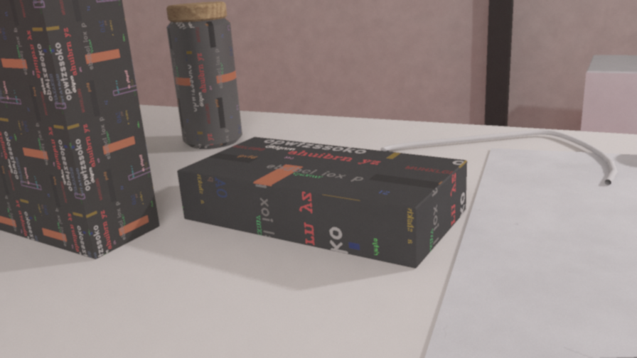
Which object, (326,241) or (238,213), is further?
(238,213)

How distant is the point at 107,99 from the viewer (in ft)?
1.204

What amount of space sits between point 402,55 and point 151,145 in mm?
2348

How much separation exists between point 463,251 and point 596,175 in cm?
17.5

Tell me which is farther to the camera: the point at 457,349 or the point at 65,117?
the point at 65,117

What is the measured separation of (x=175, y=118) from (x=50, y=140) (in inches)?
15.13

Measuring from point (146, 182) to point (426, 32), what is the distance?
2528 millimetres

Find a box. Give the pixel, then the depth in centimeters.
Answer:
(329, 197), 35.4 centimeters

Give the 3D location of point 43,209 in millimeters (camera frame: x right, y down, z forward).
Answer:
(-183, 21, 389)

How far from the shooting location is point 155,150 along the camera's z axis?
0.609m

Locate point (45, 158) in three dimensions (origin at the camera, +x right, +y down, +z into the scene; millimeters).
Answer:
(-172, -13, 368)

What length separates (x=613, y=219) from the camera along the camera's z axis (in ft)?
1.248

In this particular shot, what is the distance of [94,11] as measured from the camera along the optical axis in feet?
1.150

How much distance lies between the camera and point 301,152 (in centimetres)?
43.8

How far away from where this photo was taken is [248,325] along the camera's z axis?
0.295m

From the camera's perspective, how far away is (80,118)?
13.87 inches

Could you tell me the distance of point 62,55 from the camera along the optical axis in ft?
1.104

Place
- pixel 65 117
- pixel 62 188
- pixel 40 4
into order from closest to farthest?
1. pixel 40 4
2. pixel 65 117
3. pixel 62 188

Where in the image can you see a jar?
(204, 74)
